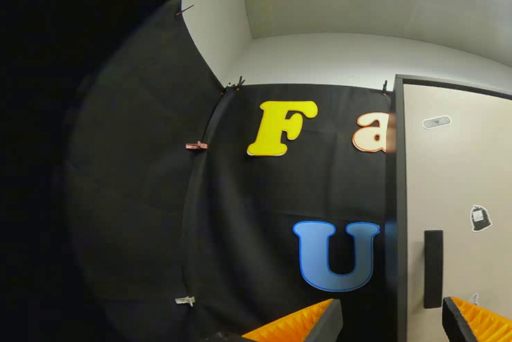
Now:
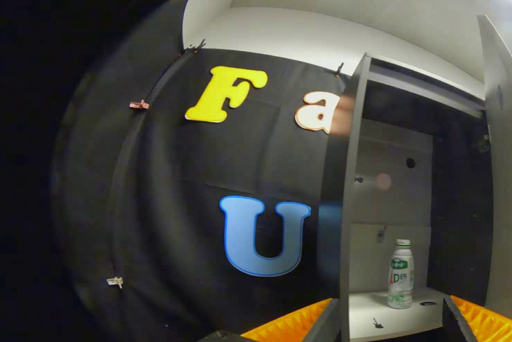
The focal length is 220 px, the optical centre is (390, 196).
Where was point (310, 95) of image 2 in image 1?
[363, 118]
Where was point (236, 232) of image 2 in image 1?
[310, 253]
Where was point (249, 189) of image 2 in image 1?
[320, 213]
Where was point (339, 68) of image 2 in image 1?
[384, 87]
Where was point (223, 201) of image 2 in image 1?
[296, 227]
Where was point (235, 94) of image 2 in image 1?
[290, 126]
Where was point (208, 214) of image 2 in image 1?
[283, 239]
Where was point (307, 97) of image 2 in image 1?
[361, 120]
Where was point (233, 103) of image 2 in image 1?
[290, 135]
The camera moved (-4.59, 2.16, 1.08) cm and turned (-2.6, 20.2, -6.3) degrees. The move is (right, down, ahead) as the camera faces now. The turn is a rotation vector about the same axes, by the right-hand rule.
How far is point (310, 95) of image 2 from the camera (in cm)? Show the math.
Same point in image 1: (363, 118)
Lens distortion: too large to triangulate
Estimated depth ≈ 82.2 cm
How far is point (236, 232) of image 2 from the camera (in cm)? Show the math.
Same point in image 1: (310, 253)
Lens distortion: too large to triangulate
Estimated depth ≈ 58.0 cm
